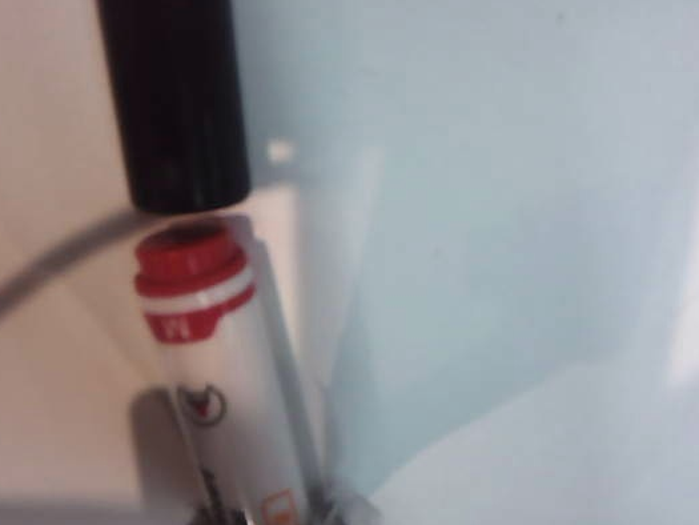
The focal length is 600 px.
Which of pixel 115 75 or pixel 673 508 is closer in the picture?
pixel 115 75

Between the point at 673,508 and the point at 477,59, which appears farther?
the point at 673,508

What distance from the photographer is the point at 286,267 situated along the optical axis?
89mm

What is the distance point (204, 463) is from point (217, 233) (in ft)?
0.11

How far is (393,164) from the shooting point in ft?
0.27

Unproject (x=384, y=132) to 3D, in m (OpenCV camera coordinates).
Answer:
(0.005, -0.017, 0.081)

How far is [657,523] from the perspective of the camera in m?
0.10

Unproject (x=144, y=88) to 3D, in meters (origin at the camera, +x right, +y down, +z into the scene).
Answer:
(-0.023, -0.020, 0.069)

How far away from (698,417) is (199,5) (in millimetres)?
90

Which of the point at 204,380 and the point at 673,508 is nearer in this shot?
the point at 204,380

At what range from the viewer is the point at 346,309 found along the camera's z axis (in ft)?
0.30

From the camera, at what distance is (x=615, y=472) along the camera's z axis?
0.322ft

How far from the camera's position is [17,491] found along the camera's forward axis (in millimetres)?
110

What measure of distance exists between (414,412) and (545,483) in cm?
2.5

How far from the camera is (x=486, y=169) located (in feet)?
0.27

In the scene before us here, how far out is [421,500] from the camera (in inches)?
4.09

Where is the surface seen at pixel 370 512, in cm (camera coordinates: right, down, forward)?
(0.4, 4.3, 10.5)

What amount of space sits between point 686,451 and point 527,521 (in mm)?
28

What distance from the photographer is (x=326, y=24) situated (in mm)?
76

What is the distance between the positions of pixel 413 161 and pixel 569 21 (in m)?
0.03
